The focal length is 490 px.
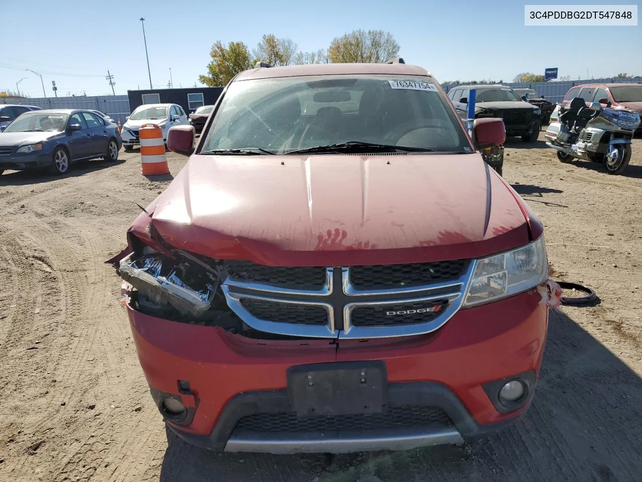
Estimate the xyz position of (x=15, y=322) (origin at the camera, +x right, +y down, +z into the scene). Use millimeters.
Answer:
(-2451, 654, 3932)

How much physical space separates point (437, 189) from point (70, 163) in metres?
12.1

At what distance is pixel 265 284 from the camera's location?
1.92 metres

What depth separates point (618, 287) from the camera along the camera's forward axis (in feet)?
13.7

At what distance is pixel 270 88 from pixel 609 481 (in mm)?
2993

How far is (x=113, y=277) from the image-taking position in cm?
488

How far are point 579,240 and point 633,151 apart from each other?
9.44 metres

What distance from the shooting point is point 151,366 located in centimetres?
202

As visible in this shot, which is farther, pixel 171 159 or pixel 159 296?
pixel 171 159

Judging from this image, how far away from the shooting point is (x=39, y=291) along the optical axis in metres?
4.55

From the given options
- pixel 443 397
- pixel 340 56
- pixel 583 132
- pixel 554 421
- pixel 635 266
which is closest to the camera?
pixel 443 397

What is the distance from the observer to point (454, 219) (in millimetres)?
2016

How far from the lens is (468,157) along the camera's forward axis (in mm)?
2811

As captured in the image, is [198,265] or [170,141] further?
[170,141]

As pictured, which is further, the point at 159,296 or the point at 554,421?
the point at 554,421

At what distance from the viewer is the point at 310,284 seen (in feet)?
6.24

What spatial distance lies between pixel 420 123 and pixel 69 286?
11.8 ft

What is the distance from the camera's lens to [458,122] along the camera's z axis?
3207 millimetres

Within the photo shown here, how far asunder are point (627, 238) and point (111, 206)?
727 cm

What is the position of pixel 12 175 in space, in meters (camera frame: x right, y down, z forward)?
(-7.46, -1.57, 11.87)

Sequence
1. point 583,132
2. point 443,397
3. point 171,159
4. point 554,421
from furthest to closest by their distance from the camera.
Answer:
point 171,159
point 583,132
point 554,421
point 443,397

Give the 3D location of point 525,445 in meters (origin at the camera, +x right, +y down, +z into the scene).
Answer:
(0.99, 0.98, 2.37)

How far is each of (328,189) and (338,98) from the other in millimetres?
1308
